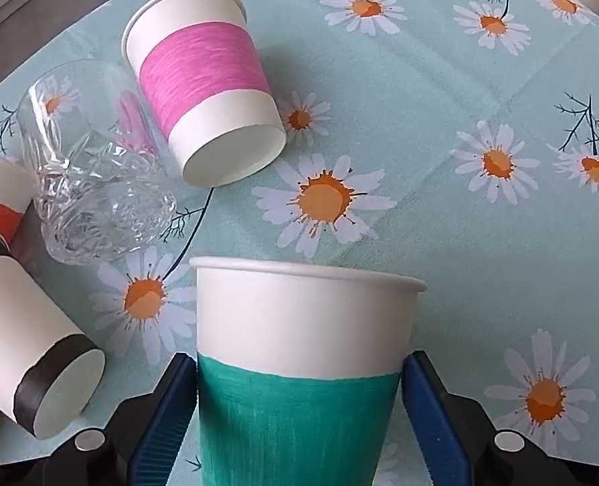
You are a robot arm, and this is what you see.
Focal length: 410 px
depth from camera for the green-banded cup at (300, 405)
Close to 9.7 centimetres.
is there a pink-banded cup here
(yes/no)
Yes
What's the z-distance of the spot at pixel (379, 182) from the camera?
Depth: 21.6 centimetres.
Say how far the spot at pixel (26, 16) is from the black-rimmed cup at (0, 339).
135.6 centimetres or so.
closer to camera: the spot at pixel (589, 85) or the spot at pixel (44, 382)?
the spot at pixel (44, 382)
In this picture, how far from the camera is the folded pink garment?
No folded pink garment in view, so I can't say.
